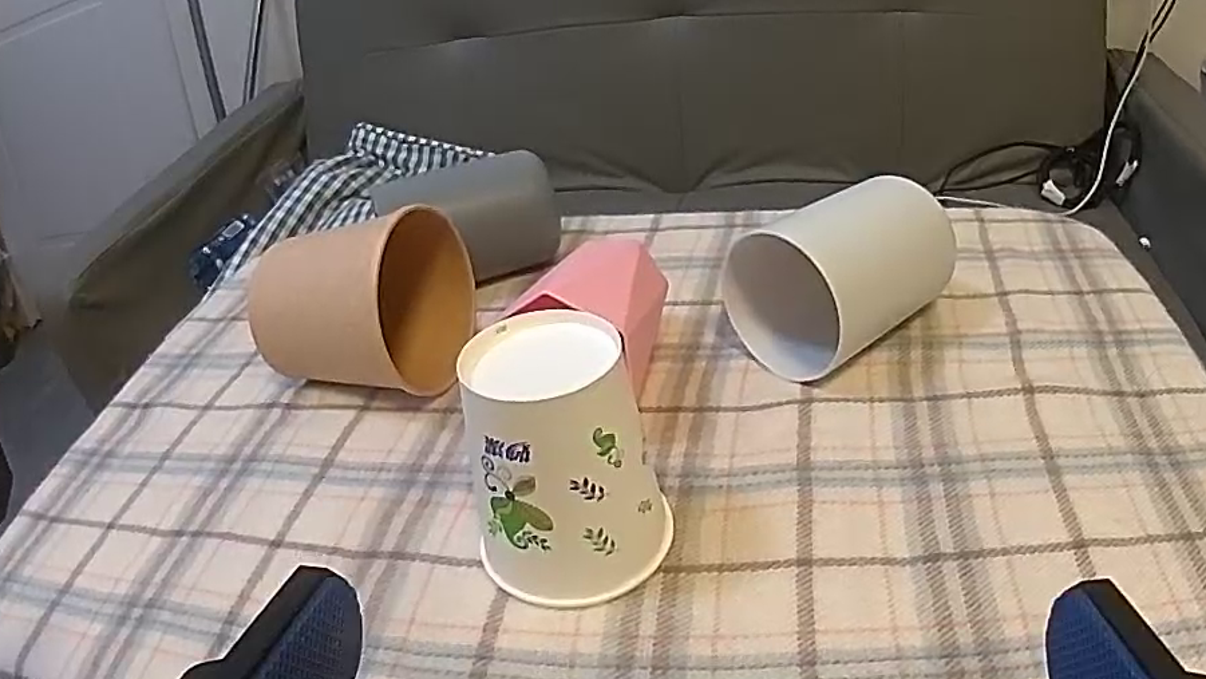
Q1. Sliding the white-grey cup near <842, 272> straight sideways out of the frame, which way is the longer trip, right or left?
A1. Left

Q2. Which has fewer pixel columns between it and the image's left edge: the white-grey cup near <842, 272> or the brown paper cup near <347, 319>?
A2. The brown paper cup

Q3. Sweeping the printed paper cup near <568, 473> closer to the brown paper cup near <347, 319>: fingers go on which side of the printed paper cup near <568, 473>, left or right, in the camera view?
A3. Right

